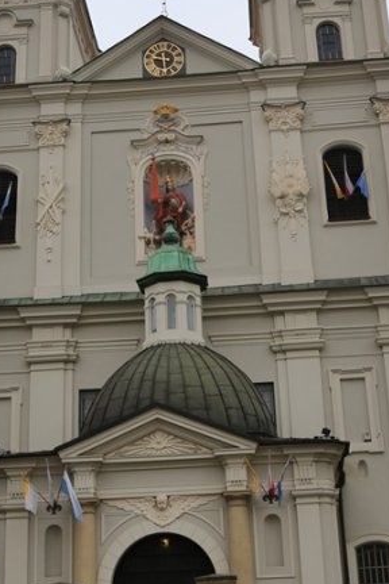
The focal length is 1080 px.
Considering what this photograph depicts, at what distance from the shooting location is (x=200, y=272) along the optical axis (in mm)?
27420

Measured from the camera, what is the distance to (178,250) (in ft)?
87.2

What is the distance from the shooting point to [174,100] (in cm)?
2999

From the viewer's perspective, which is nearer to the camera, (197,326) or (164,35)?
(197,326)

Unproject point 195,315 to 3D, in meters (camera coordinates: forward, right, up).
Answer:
(26.05, 0.02, -0.56)

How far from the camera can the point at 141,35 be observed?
30.5 metres

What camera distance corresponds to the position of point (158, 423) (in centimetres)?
2169

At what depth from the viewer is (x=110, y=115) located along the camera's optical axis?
29932 mm

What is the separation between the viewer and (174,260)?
26224mm

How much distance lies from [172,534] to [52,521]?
10.3ft

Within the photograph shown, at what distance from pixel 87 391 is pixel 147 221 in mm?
4815

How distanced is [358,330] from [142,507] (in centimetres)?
815

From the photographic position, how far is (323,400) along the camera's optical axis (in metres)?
26.4

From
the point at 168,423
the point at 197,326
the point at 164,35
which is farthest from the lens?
the point at 164,35

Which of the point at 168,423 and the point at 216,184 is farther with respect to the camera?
the point at 216,184

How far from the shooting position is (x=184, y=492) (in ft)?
70.8

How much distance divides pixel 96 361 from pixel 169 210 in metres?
4.28

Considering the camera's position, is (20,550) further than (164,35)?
No

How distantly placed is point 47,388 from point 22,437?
1316mm

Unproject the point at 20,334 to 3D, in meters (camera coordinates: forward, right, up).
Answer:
(27.74, -4.42, -1.07)

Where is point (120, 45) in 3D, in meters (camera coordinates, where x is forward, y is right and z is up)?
(30.49, -2.10, 7.03)

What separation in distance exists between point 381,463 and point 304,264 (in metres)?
5.33

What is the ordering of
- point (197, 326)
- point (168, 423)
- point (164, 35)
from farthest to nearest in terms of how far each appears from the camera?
point (164, 35) → point (197, 326) → point (168, 423)
